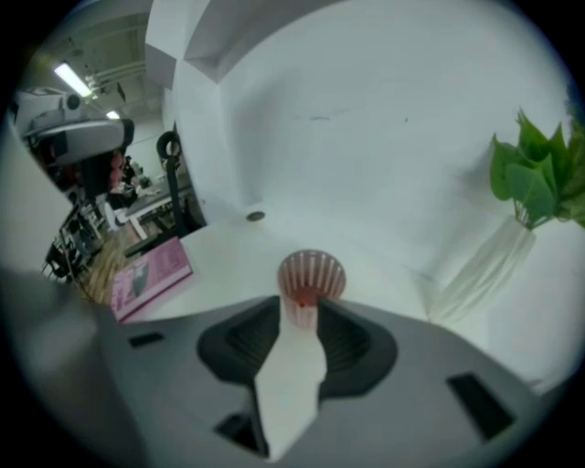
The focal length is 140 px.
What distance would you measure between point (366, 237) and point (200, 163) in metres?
0.78

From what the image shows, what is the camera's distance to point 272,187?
0.50m

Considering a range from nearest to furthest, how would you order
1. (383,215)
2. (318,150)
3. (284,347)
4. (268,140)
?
(284,347) → (383,215) → (318,150) → (268,140)

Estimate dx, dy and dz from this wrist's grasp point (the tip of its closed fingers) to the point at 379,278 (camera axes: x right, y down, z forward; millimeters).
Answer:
(182, 47, 144)

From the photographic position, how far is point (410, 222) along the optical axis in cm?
22.1

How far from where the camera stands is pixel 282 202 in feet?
1.63

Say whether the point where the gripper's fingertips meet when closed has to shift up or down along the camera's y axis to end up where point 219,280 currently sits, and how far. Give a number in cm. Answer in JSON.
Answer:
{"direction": "down", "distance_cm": 5.8}

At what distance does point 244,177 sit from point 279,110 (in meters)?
0.38

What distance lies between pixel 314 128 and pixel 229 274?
1.272 ft

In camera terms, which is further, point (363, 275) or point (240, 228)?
point (240, 228)

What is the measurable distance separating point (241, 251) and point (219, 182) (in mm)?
537

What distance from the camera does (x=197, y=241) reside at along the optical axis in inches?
15.17

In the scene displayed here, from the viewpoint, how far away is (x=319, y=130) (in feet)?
0.88

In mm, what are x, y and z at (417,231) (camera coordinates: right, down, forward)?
(238, 3, 217)

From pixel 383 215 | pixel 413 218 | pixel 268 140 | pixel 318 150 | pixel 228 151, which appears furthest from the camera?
pixel 228 151

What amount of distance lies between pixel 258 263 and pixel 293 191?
247 millimetres

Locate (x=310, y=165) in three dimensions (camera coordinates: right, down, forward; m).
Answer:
(0.039, -0.167, 0.336)

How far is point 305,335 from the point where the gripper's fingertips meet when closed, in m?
0.13

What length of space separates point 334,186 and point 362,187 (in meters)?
0.07

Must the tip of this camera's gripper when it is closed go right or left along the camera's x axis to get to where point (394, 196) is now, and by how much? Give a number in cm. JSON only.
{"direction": "right", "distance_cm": 19.6}

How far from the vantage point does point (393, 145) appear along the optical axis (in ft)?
0.61

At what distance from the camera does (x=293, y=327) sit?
0.610 feet

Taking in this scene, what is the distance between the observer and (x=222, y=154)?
0.62m

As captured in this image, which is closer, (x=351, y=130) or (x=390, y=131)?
(x=390, y=131)

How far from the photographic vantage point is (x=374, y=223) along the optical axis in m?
0.28

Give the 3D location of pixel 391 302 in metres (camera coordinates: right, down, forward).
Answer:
(0.177, 0.132, 0.206)
